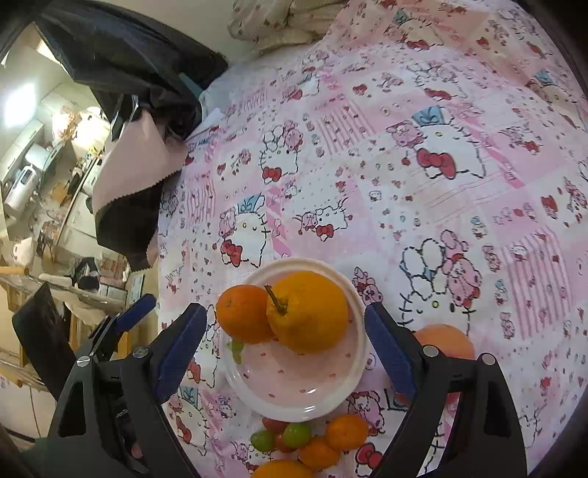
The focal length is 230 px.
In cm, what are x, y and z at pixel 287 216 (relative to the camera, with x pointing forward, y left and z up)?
(32.9, -0.3, 4.0)

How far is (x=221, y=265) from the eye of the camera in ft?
1.217

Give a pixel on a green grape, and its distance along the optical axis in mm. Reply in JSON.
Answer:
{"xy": [237, 349], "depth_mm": 285}

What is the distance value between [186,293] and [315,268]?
26.3 cm

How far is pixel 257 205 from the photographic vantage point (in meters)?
0.374

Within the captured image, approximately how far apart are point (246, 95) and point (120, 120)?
59.4 centimetres

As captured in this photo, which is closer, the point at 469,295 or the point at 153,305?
the point at 469,295

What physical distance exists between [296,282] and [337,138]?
0.835 ft

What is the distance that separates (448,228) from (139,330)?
187.9 centimetres

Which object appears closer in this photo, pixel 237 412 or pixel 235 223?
pixel 237 412

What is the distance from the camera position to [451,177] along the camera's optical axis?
0.204m

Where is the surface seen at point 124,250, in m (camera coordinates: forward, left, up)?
(0.487, 0.423, -0.015)

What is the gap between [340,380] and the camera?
0.672 feet

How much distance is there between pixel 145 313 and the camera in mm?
207

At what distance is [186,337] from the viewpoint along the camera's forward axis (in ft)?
0.288

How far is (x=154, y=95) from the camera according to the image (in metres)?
0.488

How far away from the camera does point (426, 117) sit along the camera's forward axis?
0.796ft

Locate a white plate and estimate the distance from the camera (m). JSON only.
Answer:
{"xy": [294, 406], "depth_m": 0.210}

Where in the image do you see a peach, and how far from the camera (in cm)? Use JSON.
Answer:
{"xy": [445, 340], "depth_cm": 13.2}
